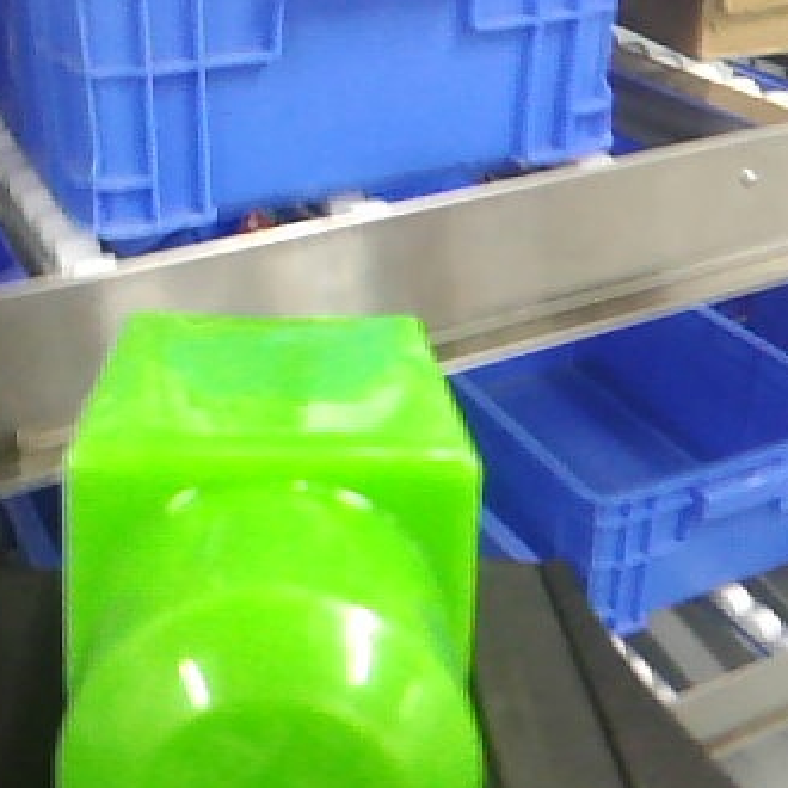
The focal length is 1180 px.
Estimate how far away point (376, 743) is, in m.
0.084
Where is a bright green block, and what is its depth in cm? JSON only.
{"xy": [271, 481], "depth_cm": 9.6}
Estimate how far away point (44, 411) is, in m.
0.578
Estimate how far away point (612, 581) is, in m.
1.095
